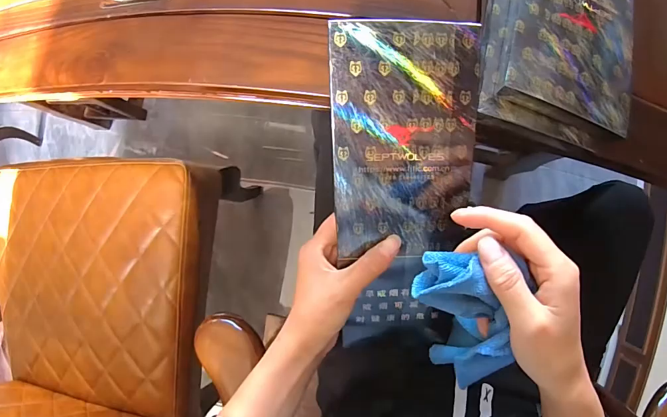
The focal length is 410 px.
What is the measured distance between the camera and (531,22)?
24.4 cm

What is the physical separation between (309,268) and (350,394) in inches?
6.90

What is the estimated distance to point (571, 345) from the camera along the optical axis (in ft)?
0.694

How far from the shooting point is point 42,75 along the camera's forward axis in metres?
0.328

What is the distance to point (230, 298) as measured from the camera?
1019mm

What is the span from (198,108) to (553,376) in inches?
40.24

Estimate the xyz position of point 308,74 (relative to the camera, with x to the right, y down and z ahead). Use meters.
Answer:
(-0.021, -0.108, 0.316)

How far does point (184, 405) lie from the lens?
1.878ft

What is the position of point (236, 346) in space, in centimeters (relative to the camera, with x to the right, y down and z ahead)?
(-9.4, 13.0, 36.6)

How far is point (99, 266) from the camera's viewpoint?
0.579 m

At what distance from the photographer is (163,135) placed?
1081mm

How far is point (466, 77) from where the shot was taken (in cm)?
25.9

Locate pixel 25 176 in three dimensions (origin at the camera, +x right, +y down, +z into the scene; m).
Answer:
(-0.566, -0.074, 0.593)

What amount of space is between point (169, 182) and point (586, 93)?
0.535m

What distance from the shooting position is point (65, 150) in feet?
3.464
